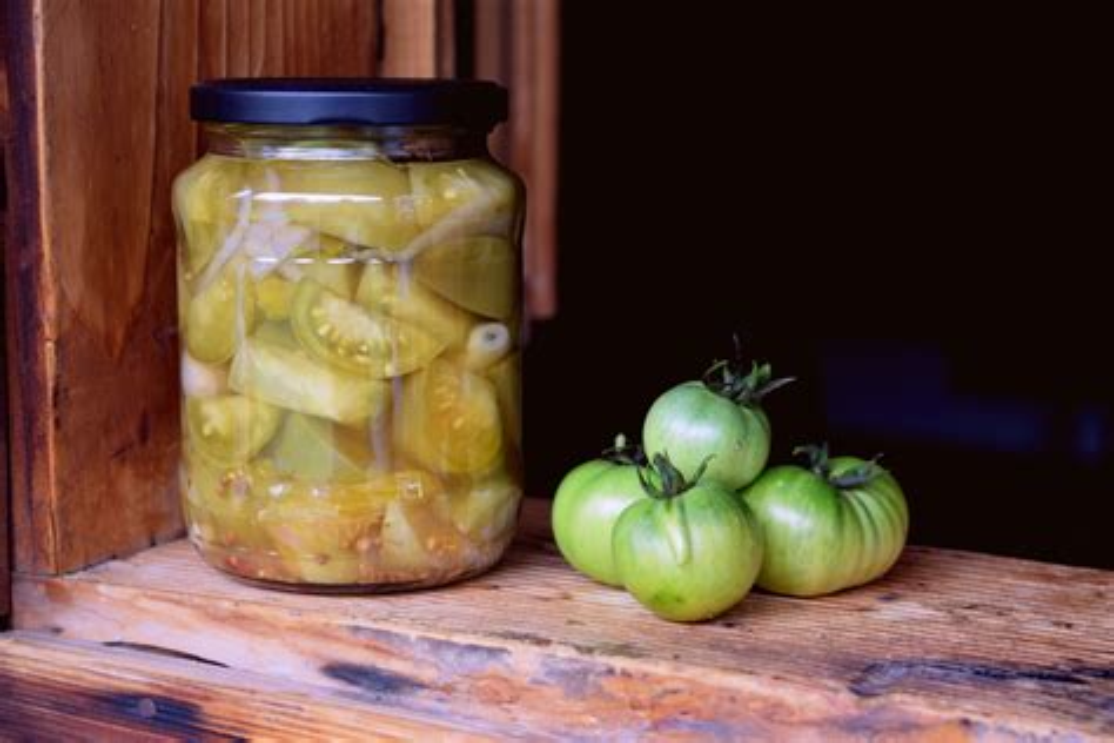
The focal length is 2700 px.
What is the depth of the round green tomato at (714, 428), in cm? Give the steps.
Edge pixels: (647, 411), (766, 462)
True span ≈ 3.5 cm
Span in pixels = √((766 - 647)² + (462 - 411)²) = 129 px
Depth = focal length · true span / span in pixels = 2700 · 3.5 / 129 = 73.3 cm
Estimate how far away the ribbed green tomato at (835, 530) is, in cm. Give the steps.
Edge pixels: (745, 502), (907, 502)
True span ≈ 4.3 cm
Span in pixels = 907 - 745 = 162 px
Depth = focal length · true span / span in pixels = 2700 · 4.3 / 162 = 71.7 cm
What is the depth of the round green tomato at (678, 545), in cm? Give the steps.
Edge pixels: (612, 552), (763, 552)
True span ≈ 3.9 cm
Span in pixels = 763 - 612 = 151 px
Depth = focal length · true span / span in pixels = 2700 · 3.9 / 151 = 69.7 cm
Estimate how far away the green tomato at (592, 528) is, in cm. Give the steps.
Edge pixels: (617, 462), (586, 576)
True span ≈ 3.2 cm
Span in pixels = √((617 - 586)² + (576 - 462)²) = 118 px
Depth = focal length · true span / span in pixels = 2700 · 3.2 / 118 = 73.2 cm
